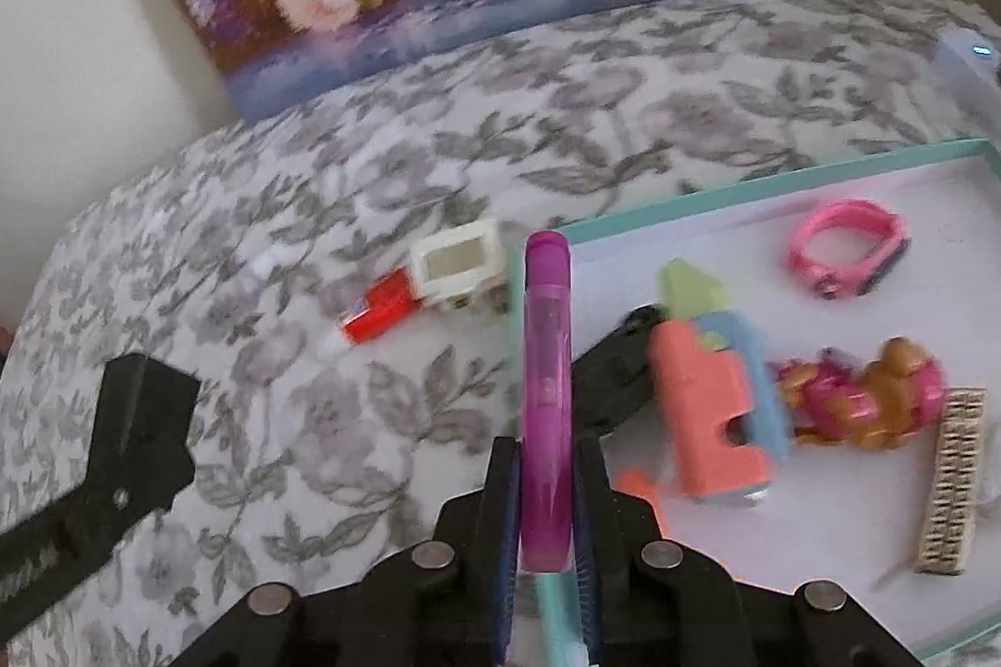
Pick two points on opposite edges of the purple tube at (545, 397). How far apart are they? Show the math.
Physical size ≈ 8.2 cm
Opposite edges: (545, 231), (545, 572)
Apparent size = 572 - 231 = 341 px
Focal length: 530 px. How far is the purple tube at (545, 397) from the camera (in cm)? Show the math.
Depth = focal length · physical size / apparent size = 530 · 8.2 / 341 = 12.7 cm
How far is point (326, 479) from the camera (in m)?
0.27
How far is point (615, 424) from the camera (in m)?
0.21
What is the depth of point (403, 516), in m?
0.24
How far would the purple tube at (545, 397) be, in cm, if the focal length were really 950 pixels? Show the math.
Depth = focal length · physical size / apparent size = 950 · 8.2 / 341 = 22.8 cm
